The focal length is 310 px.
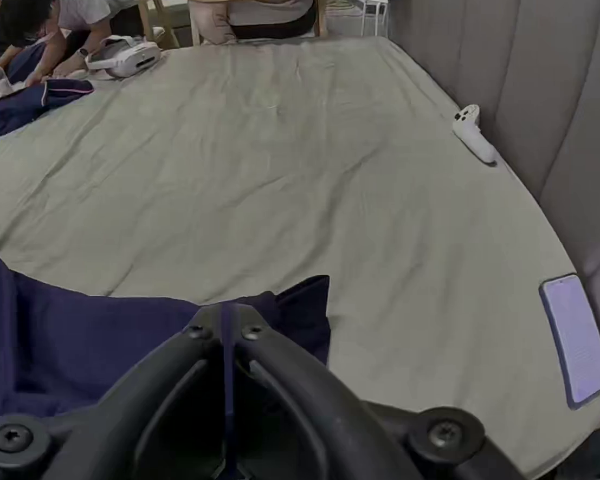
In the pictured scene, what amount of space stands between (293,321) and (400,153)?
1.063 ft

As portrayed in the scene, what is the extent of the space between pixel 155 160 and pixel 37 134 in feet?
1.352

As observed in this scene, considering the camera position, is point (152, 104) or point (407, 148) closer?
point (407, 148)

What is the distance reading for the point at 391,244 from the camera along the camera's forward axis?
0.373 m

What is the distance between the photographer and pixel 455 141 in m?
0.504

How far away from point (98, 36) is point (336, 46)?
35.02 inches

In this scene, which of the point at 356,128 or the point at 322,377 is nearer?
the point at 322,377

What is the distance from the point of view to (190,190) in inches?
16.57

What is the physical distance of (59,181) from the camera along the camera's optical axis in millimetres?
422

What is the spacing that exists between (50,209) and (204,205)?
0.269 meters

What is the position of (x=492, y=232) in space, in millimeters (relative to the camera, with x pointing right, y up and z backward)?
(266, -3, -381)

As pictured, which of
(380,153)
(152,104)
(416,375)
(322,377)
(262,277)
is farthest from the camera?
(152,104)

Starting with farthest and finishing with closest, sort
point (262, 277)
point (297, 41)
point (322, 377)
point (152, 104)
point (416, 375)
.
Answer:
point (297, 41) → point (152, 104) → point (262, 277) → point (416, 375) → point (322, 377)

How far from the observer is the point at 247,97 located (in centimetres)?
59.8

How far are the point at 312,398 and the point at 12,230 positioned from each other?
0.541 meters

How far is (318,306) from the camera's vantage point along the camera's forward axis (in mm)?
315

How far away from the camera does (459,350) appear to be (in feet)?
0.958

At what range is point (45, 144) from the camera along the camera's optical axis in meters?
0.494

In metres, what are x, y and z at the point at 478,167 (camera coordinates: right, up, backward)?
(0.304, 0.103, -0.462)

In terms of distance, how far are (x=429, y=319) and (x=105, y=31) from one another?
1.322 m

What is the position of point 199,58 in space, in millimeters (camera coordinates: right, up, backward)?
(-287, 542, -777)

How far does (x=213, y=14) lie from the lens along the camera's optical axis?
2.634 feet

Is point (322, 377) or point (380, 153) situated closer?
point (322, 377)
